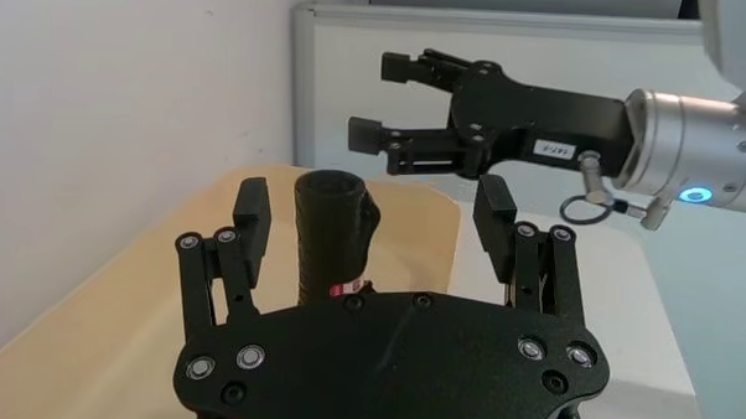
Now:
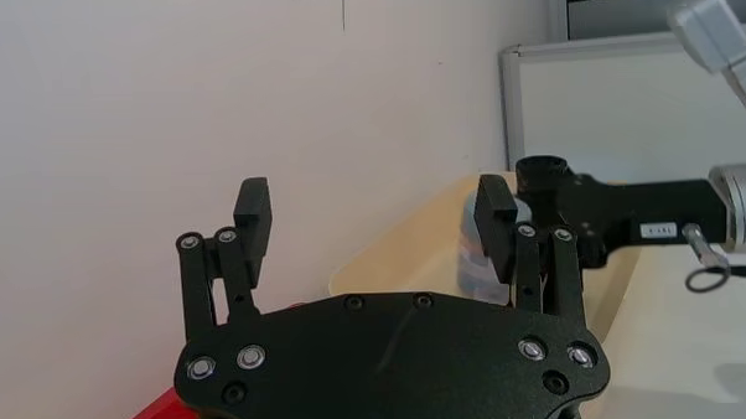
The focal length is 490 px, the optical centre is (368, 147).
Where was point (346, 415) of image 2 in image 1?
on the gripper
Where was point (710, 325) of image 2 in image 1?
hidden
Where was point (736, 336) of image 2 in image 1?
hidden
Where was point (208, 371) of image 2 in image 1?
on the gripper
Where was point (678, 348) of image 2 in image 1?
hidden
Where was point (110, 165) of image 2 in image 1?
out of view
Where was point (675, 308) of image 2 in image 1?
hidden
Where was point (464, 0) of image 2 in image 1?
out of view
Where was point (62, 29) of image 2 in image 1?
out of view
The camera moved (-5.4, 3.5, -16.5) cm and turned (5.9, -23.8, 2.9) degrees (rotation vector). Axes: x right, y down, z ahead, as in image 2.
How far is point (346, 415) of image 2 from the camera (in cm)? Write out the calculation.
In image 1: it moves with the camera, so can't triangulate
Depth: about 10.4 cm
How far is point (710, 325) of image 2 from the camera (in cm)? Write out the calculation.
In image 1: hidden, so can't triangulate
Depth: about 53.4 cm
